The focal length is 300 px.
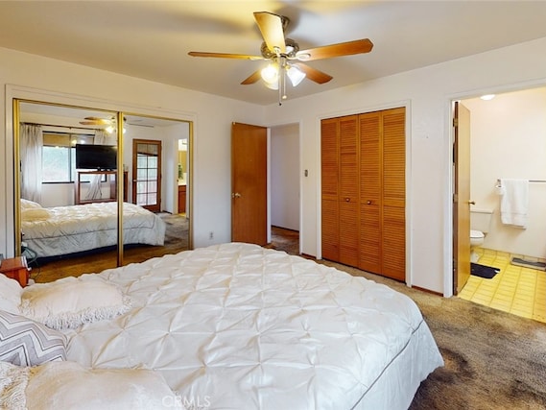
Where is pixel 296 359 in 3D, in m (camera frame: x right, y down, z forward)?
(0.09, 0.56, 1.07)

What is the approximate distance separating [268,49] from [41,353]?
7.16 ft

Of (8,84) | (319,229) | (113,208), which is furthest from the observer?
(319,229)

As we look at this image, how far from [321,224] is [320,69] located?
2049mm

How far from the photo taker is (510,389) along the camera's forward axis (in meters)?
1.75

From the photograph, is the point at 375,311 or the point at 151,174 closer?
the point at 375,311

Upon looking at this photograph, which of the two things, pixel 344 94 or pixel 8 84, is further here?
pixel 344 94

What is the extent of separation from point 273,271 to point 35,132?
2.85m

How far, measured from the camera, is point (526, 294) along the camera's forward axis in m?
3.11

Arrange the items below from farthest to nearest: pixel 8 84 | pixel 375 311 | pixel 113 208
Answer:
pixel 113 208, pixel 8 84, pixel 375 311

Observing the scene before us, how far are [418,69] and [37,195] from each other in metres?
4.15

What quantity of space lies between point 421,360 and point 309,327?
30.6 inches

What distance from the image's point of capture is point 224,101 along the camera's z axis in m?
4.41

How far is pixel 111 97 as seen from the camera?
338cm

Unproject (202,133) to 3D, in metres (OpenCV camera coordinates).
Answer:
(-0.99, -1.01, 4.22)

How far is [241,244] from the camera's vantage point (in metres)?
2.73

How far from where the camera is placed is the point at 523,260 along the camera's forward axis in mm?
4112

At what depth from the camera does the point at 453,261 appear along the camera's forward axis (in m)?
3.06

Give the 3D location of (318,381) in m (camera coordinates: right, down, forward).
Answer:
(0.15, 0.58, 0.98)

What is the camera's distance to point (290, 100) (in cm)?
448

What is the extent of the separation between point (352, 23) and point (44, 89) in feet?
9.73

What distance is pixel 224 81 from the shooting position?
360cm

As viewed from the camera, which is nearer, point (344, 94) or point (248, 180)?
point (344, 94)
